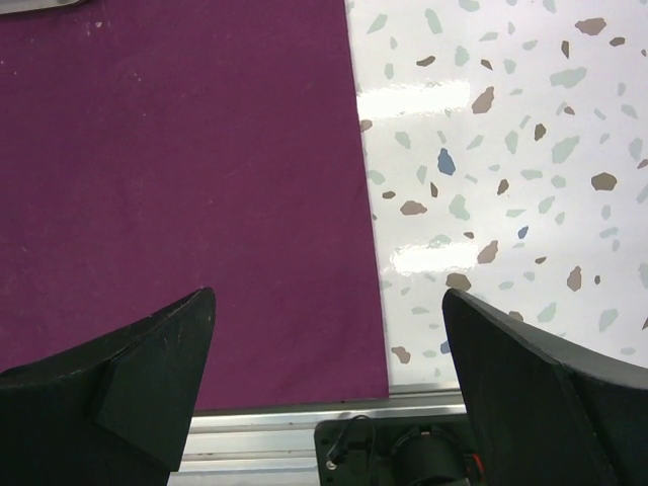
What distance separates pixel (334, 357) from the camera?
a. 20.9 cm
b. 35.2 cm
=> b
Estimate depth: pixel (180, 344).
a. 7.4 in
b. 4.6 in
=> b
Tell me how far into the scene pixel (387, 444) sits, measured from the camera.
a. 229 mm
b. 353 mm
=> b
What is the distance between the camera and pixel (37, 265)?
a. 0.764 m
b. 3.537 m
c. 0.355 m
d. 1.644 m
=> c
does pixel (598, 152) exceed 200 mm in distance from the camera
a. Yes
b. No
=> a
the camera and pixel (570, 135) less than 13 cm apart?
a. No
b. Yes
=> a
